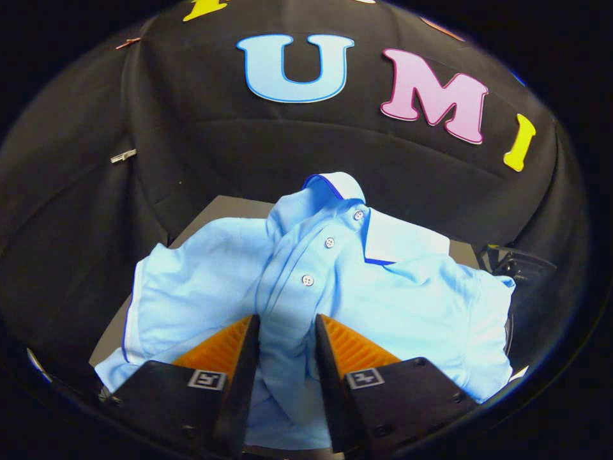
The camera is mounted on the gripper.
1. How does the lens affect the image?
It gives a wide, curved fisheye view with darkened corners.
2. Can you tell how far the point seen at 219,211 is from the camera? I need it in meters. Roughly is fine. Answer in JSON.
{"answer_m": 0.26}
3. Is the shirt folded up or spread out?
Spread out, somewhat rumpled
4. Quick one: point 228,333 or point 142,148, which is farther out from the camera? Answer in JSON.
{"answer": "point 142,148"}
5. Depth check: which is nearer the camera, point 410,148 or point 221,338? Answer in JSON.
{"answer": "point 221,338"}
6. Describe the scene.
A light blue short-sleeved shirt with a collar lies spread on a flat grey-brown surface, with black and orange gripper fingers reaching in from the bottom. Behind it hangs dark fabric decorated with colourful letters, including a blue U and a pink M. The view is rounded, with black corners.
